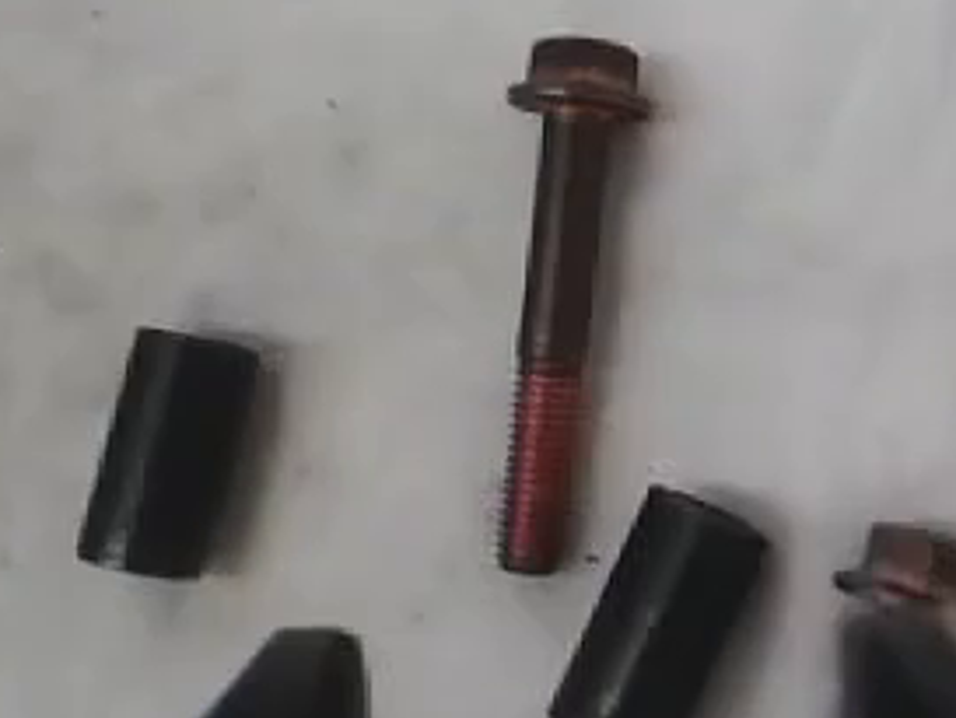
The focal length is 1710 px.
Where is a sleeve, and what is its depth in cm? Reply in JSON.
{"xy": [660, 621], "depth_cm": 21.7}
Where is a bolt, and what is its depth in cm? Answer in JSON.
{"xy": [565, 299], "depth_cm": 23.4}
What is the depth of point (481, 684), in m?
0.235
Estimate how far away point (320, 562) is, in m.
0.244
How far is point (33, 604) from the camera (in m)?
0.253
